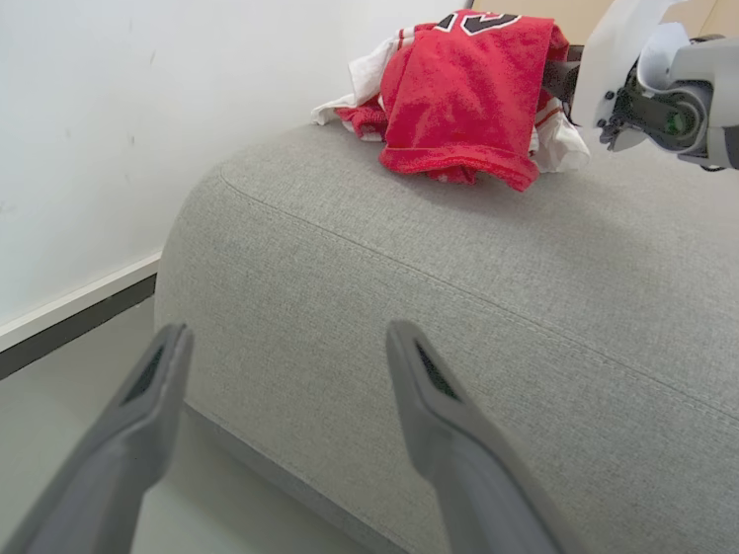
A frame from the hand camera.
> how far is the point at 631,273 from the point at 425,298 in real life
14.1 centimetres
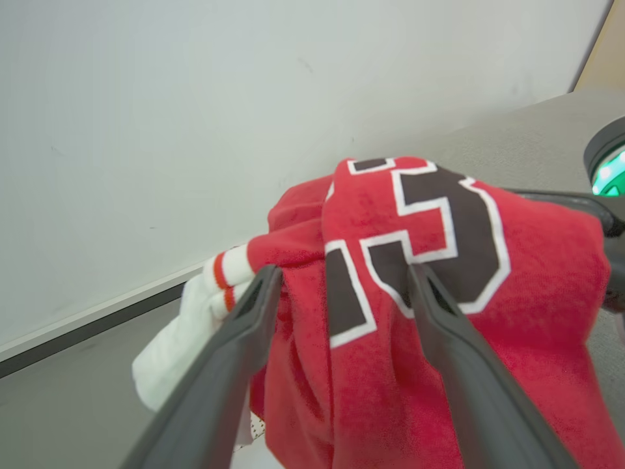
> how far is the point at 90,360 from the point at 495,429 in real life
79.3 centimetres
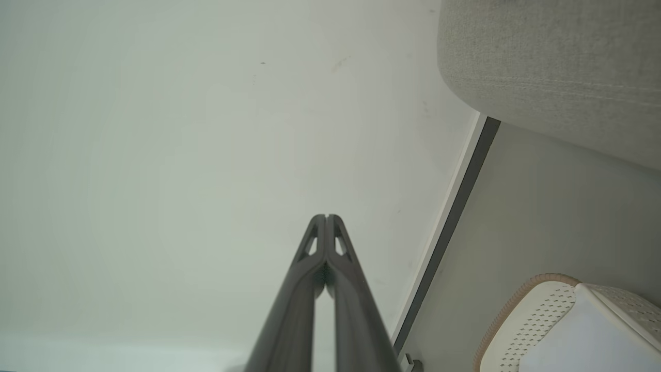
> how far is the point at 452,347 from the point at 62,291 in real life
126.6 centimetres
